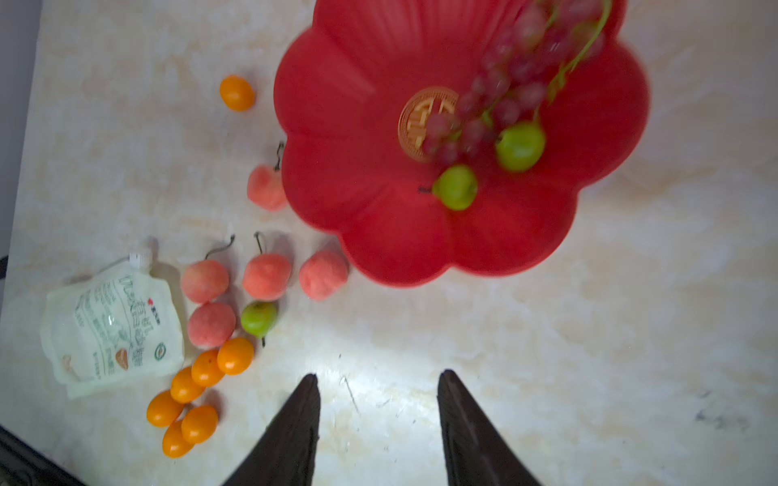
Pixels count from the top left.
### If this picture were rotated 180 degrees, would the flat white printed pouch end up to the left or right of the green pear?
right

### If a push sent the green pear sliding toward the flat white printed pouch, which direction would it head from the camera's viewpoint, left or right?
left

